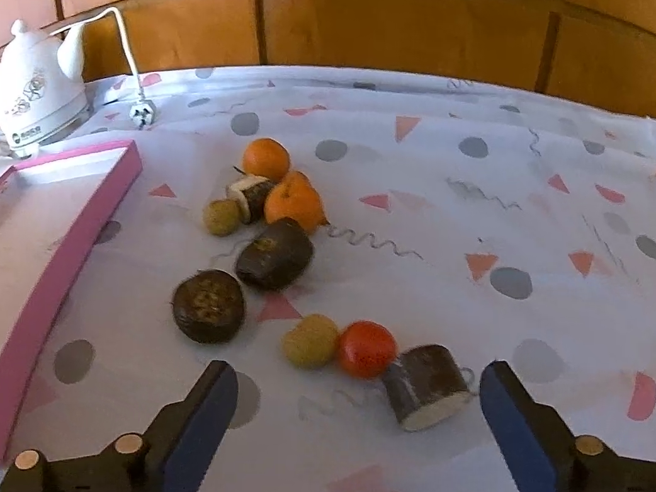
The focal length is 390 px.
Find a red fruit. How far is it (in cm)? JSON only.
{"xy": [367, 346], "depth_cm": 17.9}
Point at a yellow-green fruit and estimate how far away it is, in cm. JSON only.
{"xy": [311, 343], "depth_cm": 18.1}
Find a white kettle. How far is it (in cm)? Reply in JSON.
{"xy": [52, 64], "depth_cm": 35.1}
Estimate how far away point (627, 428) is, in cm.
15.7
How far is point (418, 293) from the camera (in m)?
0.231
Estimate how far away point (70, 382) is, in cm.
16.5
